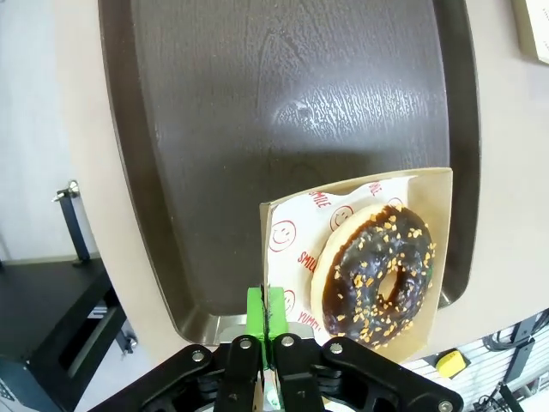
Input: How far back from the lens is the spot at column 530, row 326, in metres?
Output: 0.507 metres
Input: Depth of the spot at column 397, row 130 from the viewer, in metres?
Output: 0.235 metres
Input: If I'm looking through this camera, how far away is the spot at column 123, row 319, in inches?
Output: 45.2 inches
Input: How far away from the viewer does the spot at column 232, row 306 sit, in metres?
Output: 0.291 metres
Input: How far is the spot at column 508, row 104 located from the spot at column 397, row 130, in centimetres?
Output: 13.3 centimetres
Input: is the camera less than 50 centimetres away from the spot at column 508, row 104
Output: Yep
